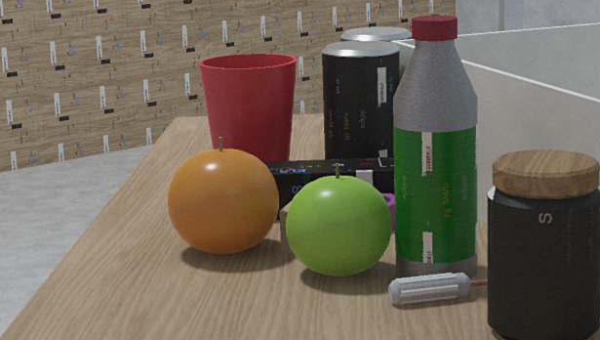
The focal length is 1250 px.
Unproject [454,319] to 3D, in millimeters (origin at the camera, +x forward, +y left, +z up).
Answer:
(768, -95, -92)

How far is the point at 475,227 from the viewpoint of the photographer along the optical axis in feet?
2.752

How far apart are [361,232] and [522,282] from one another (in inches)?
5.68

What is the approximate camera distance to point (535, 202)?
2.286 feet

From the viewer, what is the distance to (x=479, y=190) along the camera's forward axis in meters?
0.972

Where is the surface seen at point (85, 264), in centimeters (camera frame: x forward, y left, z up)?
(90.0, 15.4, -6.8)

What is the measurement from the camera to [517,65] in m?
1.143

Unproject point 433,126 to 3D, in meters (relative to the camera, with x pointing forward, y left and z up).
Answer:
(0.806, -0.086, 0.028)

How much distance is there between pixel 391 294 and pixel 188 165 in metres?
0.189

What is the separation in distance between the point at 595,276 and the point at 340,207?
182 millimetres

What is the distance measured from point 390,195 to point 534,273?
28.1 cm

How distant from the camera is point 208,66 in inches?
40.83

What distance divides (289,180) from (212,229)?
12.6 cm

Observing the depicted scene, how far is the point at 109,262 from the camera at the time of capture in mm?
902

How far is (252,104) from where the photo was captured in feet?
3.385

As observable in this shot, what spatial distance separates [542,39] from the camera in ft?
3.759

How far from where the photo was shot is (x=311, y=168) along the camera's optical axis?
997mm
